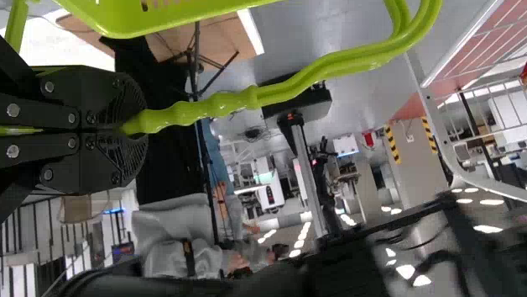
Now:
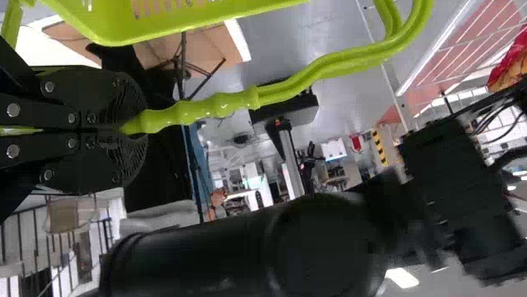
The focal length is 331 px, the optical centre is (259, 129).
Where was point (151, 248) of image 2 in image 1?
moved
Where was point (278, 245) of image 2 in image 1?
moved
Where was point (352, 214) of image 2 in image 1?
moved
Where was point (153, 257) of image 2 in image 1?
moved
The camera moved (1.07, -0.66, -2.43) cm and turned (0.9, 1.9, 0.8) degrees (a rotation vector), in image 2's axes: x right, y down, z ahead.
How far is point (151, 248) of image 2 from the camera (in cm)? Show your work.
Match in image 1: it moved, so can't triangulate
Depth by eye ≈ 24.9 cm
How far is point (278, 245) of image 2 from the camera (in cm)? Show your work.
Match in image 1: it moved, so can't triangulate
Depth by eye ≈ 20.7 cm
